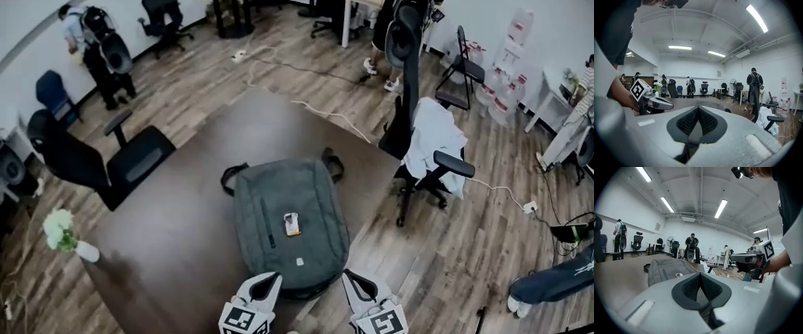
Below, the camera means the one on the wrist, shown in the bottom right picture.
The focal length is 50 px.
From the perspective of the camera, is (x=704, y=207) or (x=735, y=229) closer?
(x=704, y=207)

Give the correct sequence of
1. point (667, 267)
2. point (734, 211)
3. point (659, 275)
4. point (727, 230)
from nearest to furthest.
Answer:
point (659, 275) < point (667, 267) < point (734, 211) < point (727, 230)

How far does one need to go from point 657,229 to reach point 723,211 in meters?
4.60

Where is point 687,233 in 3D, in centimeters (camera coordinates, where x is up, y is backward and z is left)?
(118.4, -340.9, 82.5)

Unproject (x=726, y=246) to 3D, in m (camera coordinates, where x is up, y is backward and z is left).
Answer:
(0.193, -2.909, -1.715)

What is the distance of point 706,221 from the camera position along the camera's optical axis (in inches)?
126.81

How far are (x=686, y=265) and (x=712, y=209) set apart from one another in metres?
3.30

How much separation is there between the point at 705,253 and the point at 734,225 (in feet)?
10.51

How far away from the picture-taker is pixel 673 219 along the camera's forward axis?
3366 millimetres

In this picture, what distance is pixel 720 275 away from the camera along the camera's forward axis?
1.84 meters

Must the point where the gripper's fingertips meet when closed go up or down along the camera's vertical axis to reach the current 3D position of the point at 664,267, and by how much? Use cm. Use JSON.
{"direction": "down", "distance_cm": 6.8}

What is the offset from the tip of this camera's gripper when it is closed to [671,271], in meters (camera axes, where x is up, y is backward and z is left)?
(-0.089, -0.174, 0.188)

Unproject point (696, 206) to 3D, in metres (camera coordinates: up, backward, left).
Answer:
(2.322, -2.153, 0.126)

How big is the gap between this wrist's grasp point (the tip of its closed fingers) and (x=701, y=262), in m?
1.30

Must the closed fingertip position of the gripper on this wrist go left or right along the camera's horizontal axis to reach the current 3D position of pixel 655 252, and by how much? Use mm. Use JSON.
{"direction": "left", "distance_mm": 2487}

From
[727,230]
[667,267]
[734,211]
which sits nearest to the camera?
[667,267]

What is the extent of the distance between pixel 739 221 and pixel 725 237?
1.71 meters

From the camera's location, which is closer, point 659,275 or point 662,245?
point 659,275

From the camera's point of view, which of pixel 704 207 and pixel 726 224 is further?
pixel 726 224

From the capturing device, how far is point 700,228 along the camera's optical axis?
3403 millimetres

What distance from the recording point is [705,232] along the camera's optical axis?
340.1 centimetres

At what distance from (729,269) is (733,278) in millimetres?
1163

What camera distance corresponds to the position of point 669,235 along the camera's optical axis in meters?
3.40

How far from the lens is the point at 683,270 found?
1.123 ft

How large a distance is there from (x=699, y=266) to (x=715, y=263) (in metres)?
3.11

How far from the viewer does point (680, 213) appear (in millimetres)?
2773

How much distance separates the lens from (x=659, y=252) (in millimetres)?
2968
